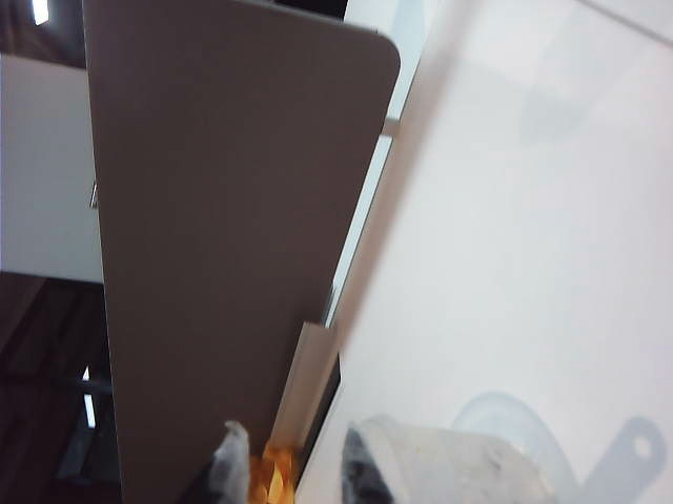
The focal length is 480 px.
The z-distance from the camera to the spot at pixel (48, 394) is 508.4 cm.
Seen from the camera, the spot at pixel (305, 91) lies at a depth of 53.0 cm.
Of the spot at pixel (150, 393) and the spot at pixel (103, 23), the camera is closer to the spot at pixel (103, 23).
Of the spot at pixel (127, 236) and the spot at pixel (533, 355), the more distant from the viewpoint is the spot at pixel (127, 236).
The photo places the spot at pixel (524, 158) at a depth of 30.2 cm.
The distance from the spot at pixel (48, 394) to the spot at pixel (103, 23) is 571.2 cm.
